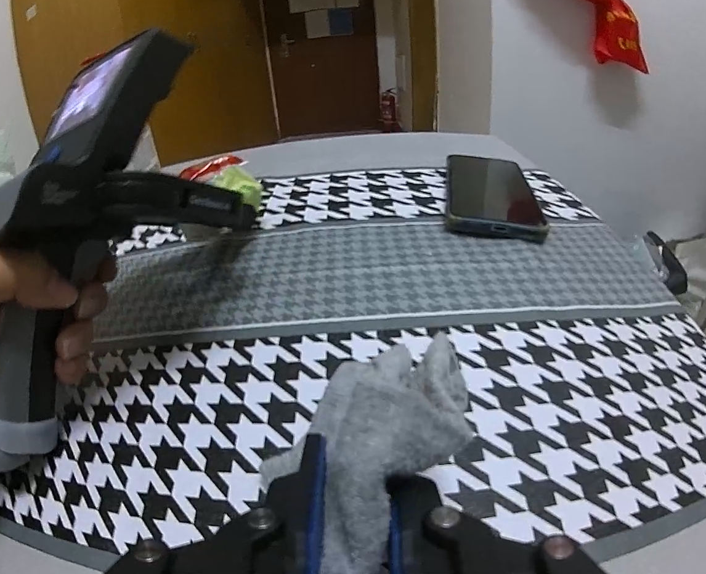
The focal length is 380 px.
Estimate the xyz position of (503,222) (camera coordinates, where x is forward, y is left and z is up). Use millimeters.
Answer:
(251, -106, 49)

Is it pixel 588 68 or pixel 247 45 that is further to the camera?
pixel 247 45

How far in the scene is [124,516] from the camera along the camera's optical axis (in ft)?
0.36

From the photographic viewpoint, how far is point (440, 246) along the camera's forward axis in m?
0.25

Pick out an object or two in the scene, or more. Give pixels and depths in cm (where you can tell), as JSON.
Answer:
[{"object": "table", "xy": [689, 513]}, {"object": "grey cloth", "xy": [382, 422], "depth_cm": 7.8}]

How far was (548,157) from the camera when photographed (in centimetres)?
122.0

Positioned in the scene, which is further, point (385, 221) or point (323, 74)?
point (323, 74)

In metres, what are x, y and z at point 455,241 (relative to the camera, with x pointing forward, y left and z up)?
(0.255, -0.071, 0.033)

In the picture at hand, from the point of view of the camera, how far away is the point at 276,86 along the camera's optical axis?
3.39m

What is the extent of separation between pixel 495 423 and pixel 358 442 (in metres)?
0.09

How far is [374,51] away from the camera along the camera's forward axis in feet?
10.49

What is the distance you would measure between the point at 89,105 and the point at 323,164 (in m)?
0.29

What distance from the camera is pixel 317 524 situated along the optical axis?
72 mm

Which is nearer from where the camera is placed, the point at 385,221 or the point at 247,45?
the point at 385,221

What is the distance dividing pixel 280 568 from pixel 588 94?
1.53 m

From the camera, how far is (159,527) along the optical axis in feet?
0.35

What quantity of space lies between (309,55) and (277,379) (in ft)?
12.68

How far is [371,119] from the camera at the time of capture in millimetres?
3632
